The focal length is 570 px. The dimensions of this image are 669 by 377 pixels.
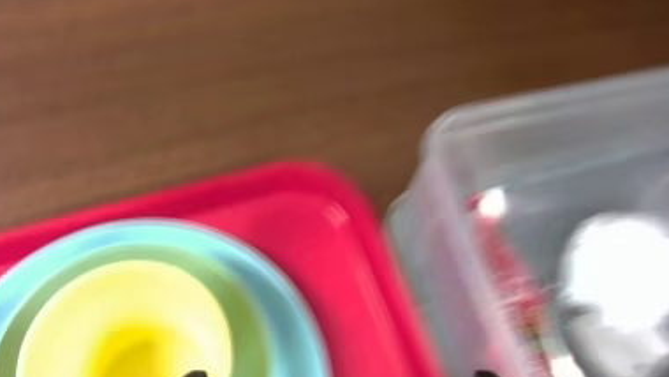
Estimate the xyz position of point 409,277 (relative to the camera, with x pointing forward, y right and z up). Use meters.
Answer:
(0.336, 0.044, -0.053)

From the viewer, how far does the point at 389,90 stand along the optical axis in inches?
16.05

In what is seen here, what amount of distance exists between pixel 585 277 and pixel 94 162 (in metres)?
0.303

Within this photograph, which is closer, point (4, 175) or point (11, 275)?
point (11, 275)

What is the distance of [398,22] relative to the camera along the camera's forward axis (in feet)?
1.436

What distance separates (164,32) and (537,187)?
275 millimetres

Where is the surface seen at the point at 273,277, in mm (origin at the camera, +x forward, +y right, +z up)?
(311, -33, -48)

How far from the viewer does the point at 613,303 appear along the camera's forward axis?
331mm

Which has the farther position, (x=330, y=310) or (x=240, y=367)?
(x=330, y=310)

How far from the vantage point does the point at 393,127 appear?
1.292 feet

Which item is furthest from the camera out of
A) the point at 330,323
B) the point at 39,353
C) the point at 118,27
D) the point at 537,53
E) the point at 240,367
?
the point at 537,53

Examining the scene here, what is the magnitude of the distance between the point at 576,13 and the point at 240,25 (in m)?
0.283

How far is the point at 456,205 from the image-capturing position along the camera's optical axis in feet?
0.845

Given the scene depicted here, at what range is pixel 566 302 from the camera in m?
0.345

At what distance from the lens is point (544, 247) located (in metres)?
0.365

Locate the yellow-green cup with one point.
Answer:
(125, 356)

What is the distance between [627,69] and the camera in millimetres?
462

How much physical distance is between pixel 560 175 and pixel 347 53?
173 mm
